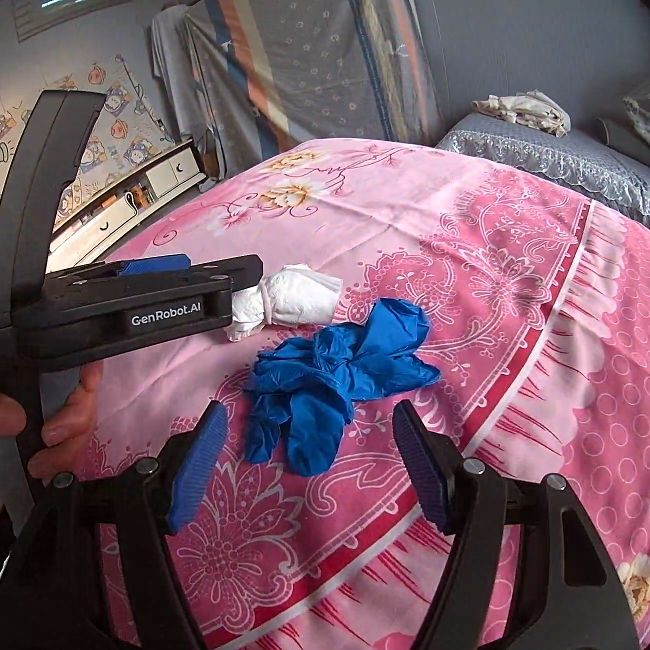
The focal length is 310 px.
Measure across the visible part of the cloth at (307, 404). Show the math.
True span ~ 9.7 cm
Edges: (248, 431), (416, 357)
Apparent span = sqrt((416 - 248)**2 + (431 - 357)**2) = 184 px
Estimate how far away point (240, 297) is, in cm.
18.6
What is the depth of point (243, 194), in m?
0.390
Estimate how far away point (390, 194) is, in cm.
29.5
